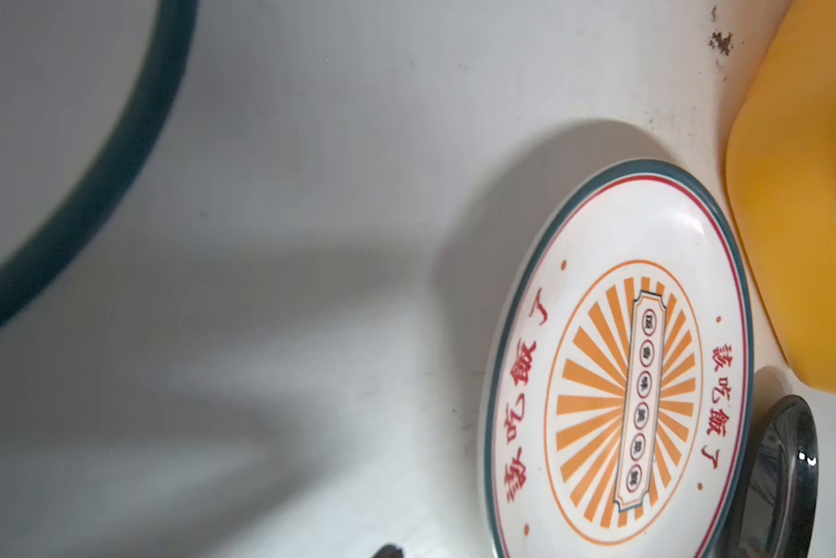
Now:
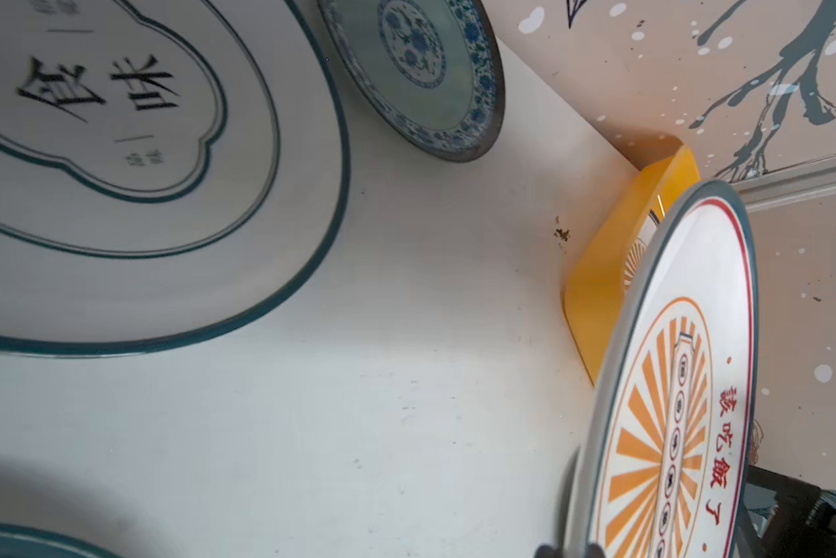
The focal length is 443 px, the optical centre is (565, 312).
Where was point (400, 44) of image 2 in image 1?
out of view
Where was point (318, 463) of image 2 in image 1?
out of view
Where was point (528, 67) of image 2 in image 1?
out of view
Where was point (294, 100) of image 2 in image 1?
out of view
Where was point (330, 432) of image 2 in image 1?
[318, 526]
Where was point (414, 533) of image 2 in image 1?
out of view
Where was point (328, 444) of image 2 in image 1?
[316, 550]
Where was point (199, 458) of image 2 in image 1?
out of view
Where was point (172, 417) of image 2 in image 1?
out of view
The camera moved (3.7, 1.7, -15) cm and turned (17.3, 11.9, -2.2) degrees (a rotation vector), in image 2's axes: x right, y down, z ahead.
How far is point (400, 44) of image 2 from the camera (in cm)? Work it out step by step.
In image 1: out of view, so can't triangulate
Estimated depth ≈ 28.2 cm
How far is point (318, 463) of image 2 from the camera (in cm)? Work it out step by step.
In image 1: out of view, so can't triangulate
Estimated depth ≈ 21.7 cm
